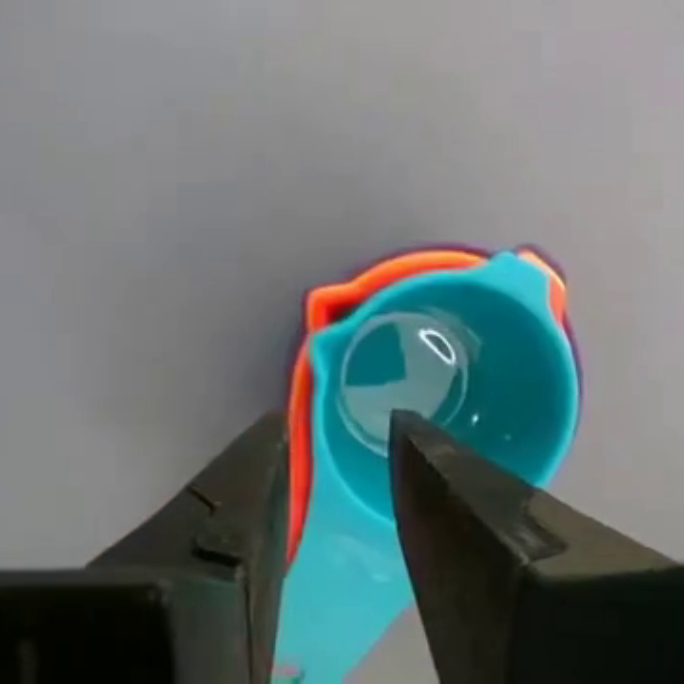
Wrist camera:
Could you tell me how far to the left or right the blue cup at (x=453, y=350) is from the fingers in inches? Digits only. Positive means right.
+1.6
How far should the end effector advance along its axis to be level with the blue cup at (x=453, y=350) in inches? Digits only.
3.6
